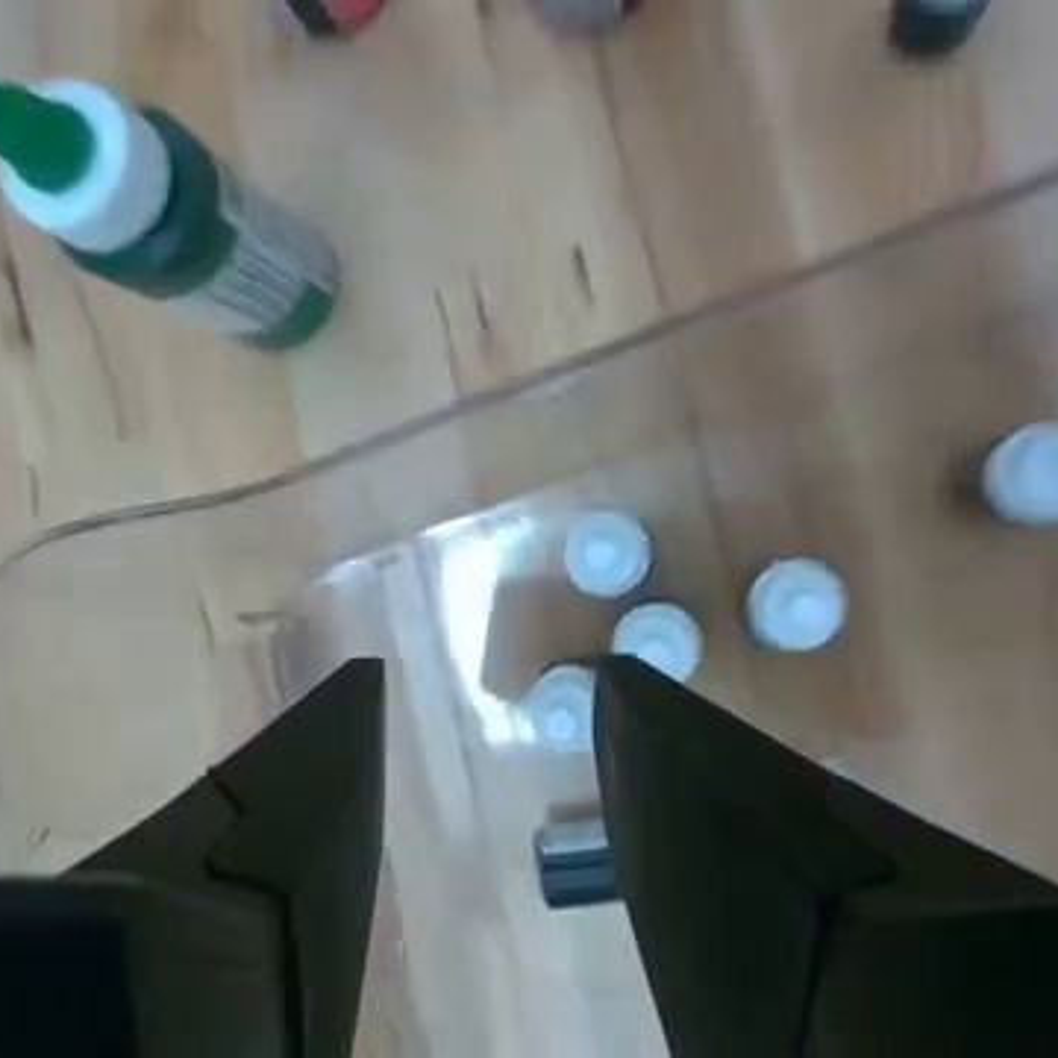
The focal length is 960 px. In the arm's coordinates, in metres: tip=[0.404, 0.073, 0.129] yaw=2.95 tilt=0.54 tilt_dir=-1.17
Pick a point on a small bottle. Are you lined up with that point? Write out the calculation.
Small bottle: pixel (113, 177)
Going straight down, the gripper lands at: (625, 664)
Error right in the image ≈ -0.075 m
Error up in the image ≈ 0.087 m
Image right, in the arm's axes = (cos(yaw), sin(yaw)) = (cos(2.95), sin(2.95)) = (-0.982, 0.190)
Image up, in the arm's axes = (-sin(yaw), cos(yaw)) = (-0.190, -0.982)
Move = error right * image right + error up * image up = -0.075 * (-0.982, 0.190) + 0.087 * (-0.190, -0.982) = (0.057, -0.100) m
Goal = tip + move = (0.404, 0.073) + (0.057, -0.100) = (0.461, -0.027) m
Distance to move = sqrt(0.057^2 + (-0.100)^2) = 0.115 m
Lined up (within 0.02 m)? 0.115 >= 0.02, so no
